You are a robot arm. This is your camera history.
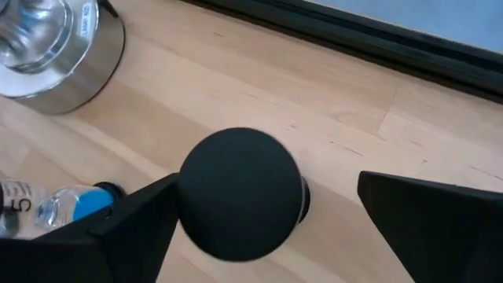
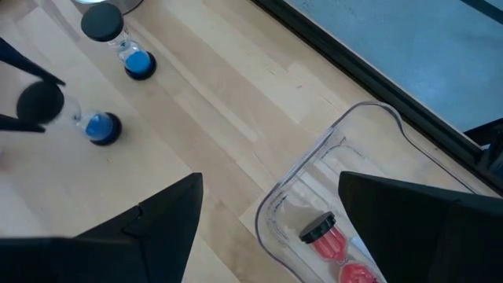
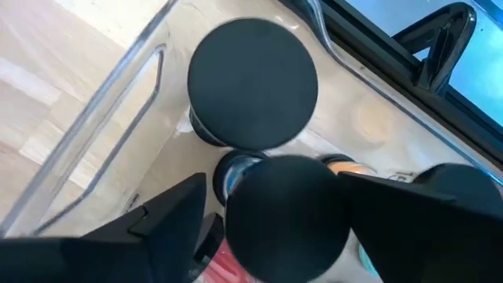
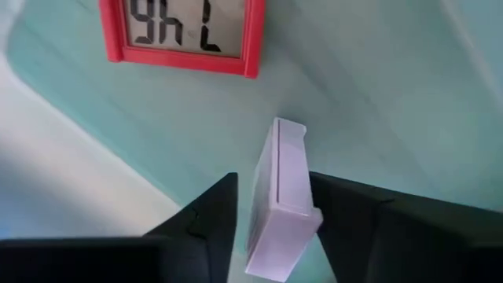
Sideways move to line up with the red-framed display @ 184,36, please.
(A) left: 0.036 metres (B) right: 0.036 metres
A
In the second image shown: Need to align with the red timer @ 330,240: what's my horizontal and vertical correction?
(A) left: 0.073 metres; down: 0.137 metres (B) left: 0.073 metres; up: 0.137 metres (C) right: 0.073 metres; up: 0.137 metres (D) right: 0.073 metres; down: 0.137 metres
D
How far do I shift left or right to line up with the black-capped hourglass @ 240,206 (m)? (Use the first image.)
Left: 0.014 metres
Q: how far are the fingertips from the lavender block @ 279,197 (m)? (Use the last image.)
0.026 metres
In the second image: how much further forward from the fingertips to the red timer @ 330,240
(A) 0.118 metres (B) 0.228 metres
A
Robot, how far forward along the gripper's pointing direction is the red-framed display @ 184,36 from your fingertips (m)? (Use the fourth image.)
0.011 metres
